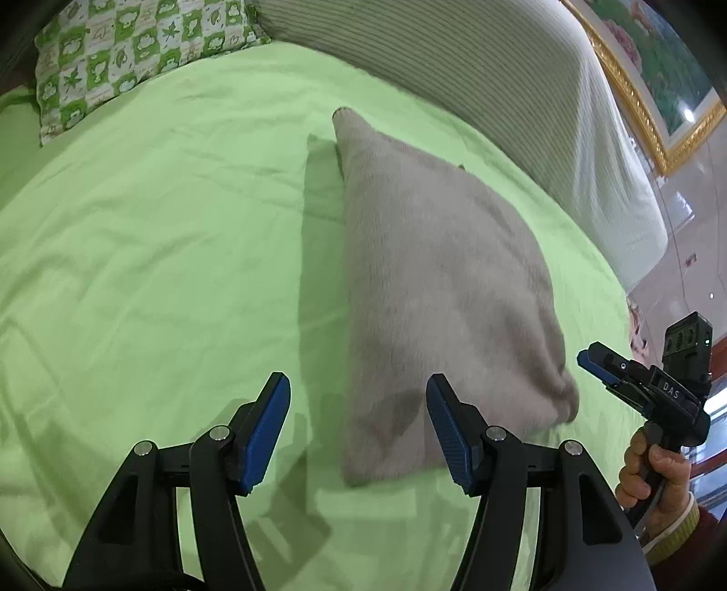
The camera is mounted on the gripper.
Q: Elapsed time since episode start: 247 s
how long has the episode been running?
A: 247 s
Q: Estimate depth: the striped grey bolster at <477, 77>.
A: 315 millimeters
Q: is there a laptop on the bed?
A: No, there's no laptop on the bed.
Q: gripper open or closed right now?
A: open
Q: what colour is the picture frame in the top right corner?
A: gold
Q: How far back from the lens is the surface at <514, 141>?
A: 408 millimeters
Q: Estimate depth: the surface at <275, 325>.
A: 174 millimeters
